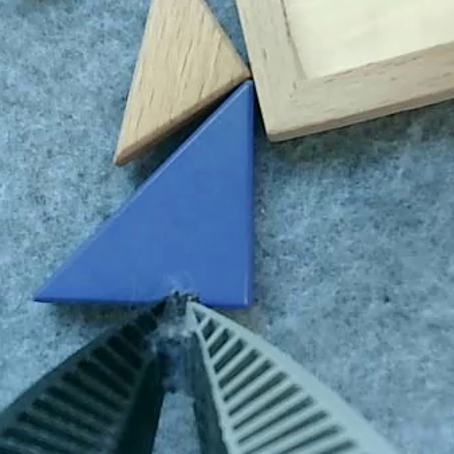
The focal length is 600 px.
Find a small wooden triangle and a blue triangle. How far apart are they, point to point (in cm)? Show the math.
Small wooden triangle: pixel (180, 54), depth ≈ 12.5 cm
Blue triangle: pixel (174, 228), depth ≈ 12.2 cm
Gap in the image plane ≈ 3.6 cm
Depth gap = 12.5 − 12.2 = 0.3 cm
Distance = √(gap in the image plane² + depth gap²) = √(3.6² + 0.3²) = 3.6 cm
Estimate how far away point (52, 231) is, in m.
0.136
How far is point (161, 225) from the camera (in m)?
0.122
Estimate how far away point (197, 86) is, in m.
0.124
